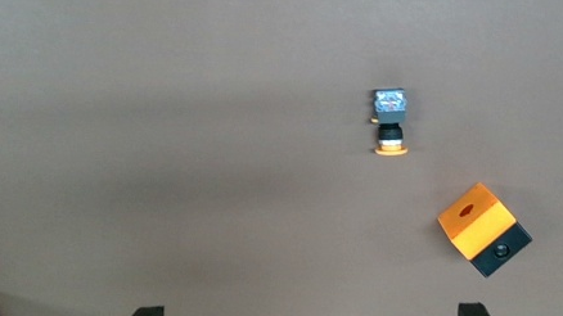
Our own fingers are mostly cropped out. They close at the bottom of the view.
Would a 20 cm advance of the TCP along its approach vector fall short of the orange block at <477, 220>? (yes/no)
yes
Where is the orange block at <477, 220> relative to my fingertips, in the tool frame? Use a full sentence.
In gripper coordinates, the offset from the fingertips to the orange block at <477, 220> is 164 mm right, 84 mm down and 388 mm forward.
